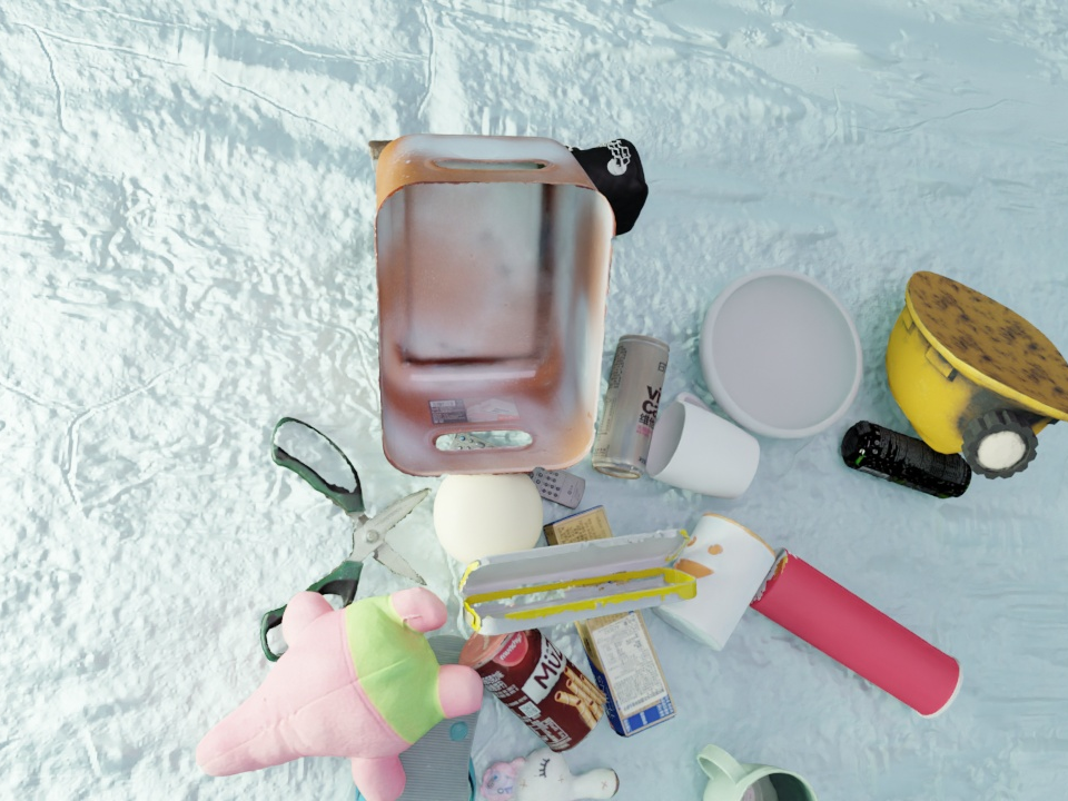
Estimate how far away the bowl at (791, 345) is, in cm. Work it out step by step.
Edge pixels: (780, 271), (780, 439)
Physical span ≈ 17.3 cm
Apparent span = 439 - 271 = 168 px
Focal length ≈ 1020 px
Distance = focal length × physical span / apparent span = 1020 × 17.3 / 168 = 105.0 cm
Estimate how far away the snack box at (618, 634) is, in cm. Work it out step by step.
Edge pixels: (572, 513), (649, 728)
Physical span ≈ 21.3 cm
Apparent span = √((649 - 572)² + (728 - 513)²) = 228 px
Distance = focal length × physical span / apparent span = 1020 × 21.3 / 228 = 95.3 cm
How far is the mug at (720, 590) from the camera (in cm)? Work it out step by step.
Edge pixels: (744, 526), (685, 634)
Physical span ≈ 11.8 cm
Apparent span = √((744 - 685)² + (634 - 526)²) = 123 px
Distance = focal length × physical span / apparent span = 1020 × 11.8 / 123 = 97.9 cm
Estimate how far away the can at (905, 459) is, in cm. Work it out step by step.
Edge pixels: (842, 439), (970, 482)
Physical span ≈ 14.4 cm
Apparent span = √((970 - 842)² + (482 - 439)²) = 135 px
Distance = focal length × physical span / apparent span = 1020 × 14.4 / 135 = 108.8 cm
